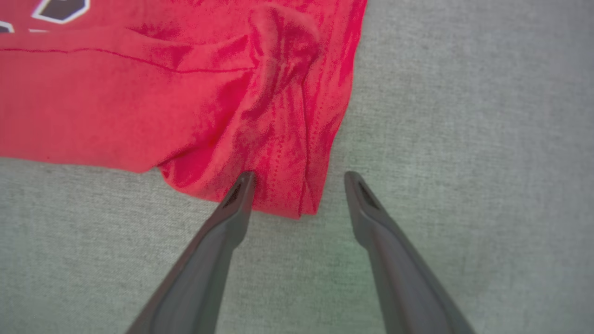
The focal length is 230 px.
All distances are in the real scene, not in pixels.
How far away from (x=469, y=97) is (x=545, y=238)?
9.1 centimetres

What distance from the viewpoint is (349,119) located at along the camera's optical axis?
0.371 ft

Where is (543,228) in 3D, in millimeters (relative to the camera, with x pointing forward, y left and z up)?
(119, -138, -35)

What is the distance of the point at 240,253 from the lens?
11.3cm

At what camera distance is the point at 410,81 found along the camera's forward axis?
0.12 meters

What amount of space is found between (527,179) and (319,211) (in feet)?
0.38

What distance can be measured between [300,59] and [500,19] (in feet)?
0.39

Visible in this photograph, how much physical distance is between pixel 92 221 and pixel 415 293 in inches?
5.66

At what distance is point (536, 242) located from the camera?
119 millimetres

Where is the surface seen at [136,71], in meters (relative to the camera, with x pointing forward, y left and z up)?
(0.097, 0.069, 0.041)

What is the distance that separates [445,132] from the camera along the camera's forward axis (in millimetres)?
116

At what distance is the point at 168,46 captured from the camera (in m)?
0.10

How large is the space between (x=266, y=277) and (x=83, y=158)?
0.329 ft

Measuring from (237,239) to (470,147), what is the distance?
0.12 meters

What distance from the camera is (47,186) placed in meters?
0.11

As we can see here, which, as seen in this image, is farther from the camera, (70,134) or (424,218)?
(424,218)

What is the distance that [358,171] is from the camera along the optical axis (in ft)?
0.37

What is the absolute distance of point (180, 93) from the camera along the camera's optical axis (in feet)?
0.32

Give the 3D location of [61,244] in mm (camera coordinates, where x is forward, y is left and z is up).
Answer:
(111, 122, -41)

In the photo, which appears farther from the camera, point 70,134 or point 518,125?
point 518,125
